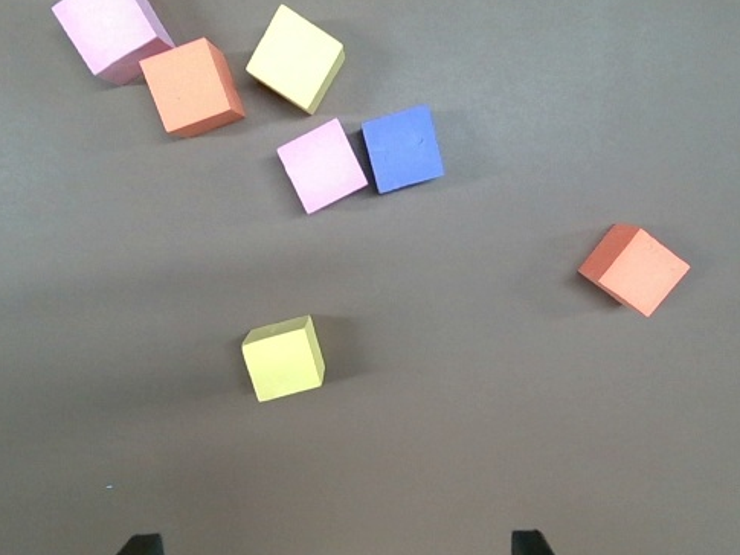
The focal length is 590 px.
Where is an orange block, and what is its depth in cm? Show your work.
Location: (630, 266)
Edges: (600, 243), (667, 294)
Apparent span = √((667 − 600)² + (294 − 243)²) = 84 px
Physical span ≈ 7.7 cm
Depth = focal length × physical span ÷ apparent span = 590 × 7.7 ÷ 84 = 54.1 cm
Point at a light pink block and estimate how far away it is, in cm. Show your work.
Location: (319, 159)
Edges: (306, 134), (338, 198)
Apparent span = √((338 − 306)² + (198 − 134)²) = 72 px
Physical span ≈ 6.0 cm
Depth = focal length × physical span ÷ apparent span = 590 × 6.0 ÷ 72 = 49.2 cm
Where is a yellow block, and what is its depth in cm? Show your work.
Location: (295, 60)
Edges: (263, 38), (331, 81)
Apparent span = √((331 − 263)² + (81 − 38)²) = 80 px
Physical span ≈ 6.4 cm
Depth = focal length × physical span ÷ apparent span = 590 × 6.4 ÷ 80 = 47.2 cm
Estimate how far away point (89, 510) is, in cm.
65.6
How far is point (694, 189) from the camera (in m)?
0.574
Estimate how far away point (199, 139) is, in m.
0.561
